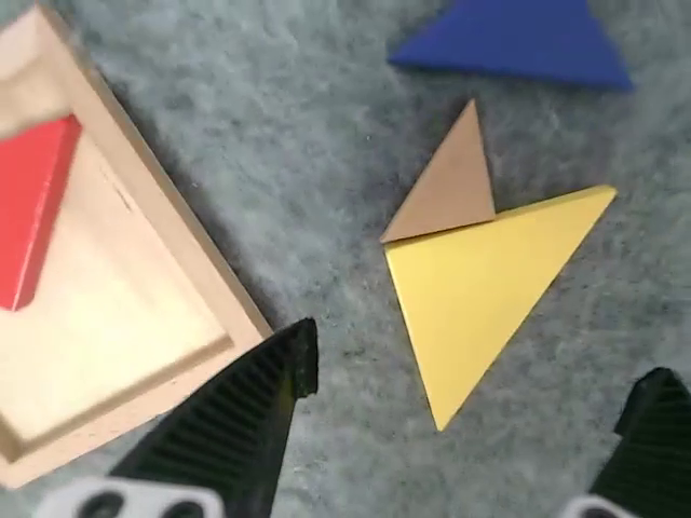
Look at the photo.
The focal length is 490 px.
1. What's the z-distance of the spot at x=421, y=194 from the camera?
14.5 centimetres
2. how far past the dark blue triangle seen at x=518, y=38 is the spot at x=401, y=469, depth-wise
5.2 centimetres
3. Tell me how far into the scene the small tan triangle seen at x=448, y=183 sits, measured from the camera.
14.3 centimetres
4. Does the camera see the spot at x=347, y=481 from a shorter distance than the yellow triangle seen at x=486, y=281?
nope
